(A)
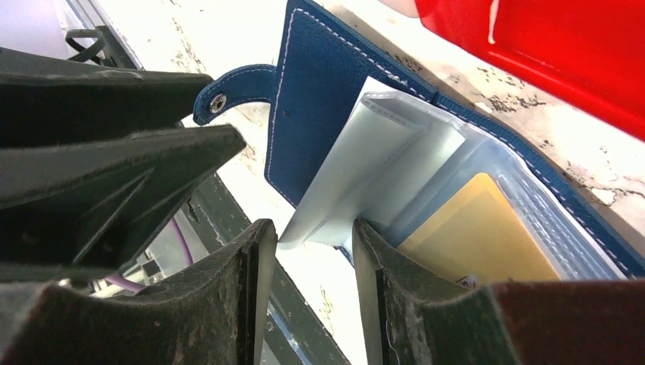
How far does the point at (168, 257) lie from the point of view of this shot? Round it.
20in
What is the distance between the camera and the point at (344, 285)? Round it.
7in
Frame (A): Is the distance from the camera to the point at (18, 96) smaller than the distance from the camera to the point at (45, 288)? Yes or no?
no
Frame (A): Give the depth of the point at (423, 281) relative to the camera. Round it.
3in
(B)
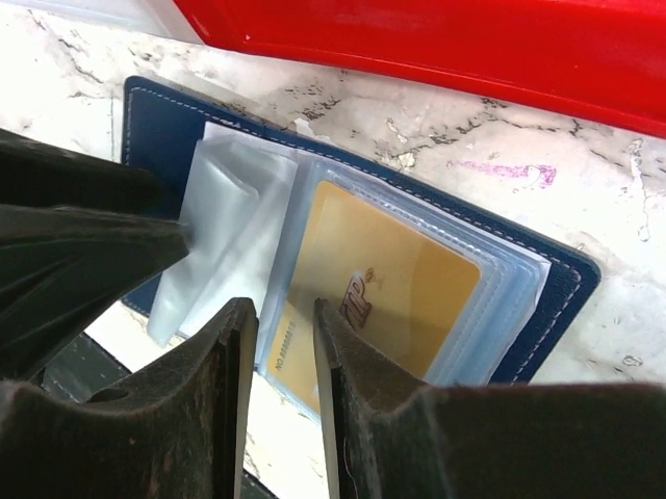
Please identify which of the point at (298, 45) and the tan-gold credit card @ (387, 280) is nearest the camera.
the point at (298, 45)
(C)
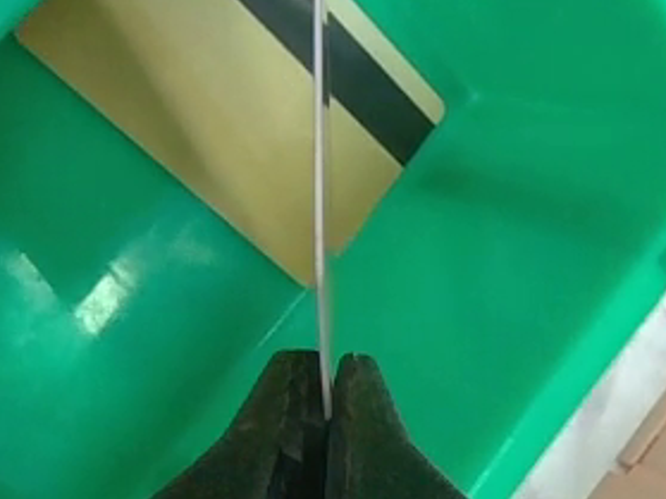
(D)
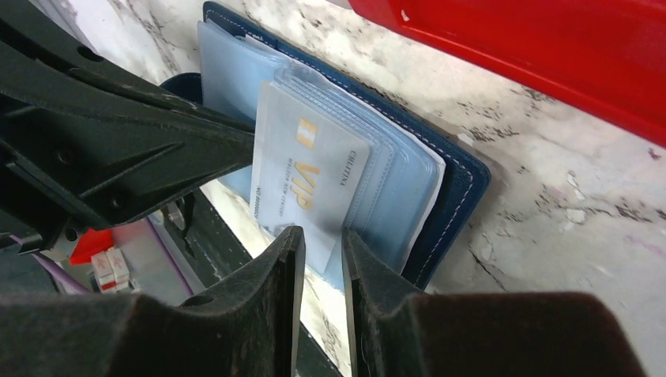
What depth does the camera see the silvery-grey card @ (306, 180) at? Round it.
6in
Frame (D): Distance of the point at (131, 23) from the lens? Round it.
10in
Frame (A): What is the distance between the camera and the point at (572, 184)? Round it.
3in
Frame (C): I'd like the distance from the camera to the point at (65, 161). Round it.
8in
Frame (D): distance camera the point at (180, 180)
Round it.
6in
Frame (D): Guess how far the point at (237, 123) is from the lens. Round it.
6in
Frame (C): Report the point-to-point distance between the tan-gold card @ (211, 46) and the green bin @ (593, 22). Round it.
3in
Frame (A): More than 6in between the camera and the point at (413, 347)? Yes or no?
no
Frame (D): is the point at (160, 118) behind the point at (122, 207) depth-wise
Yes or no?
no
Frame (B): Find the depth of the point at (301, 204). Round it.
6in
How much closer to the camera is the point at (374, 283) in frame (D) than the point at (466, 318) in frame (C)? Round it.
4in
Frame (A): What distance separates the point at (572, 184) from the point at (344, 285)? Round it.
5in
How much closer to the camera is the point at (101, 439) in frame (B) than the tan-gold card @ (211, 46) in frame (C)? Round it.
6in
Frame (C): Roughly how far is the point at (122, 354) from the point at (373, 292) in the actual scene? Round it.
2in
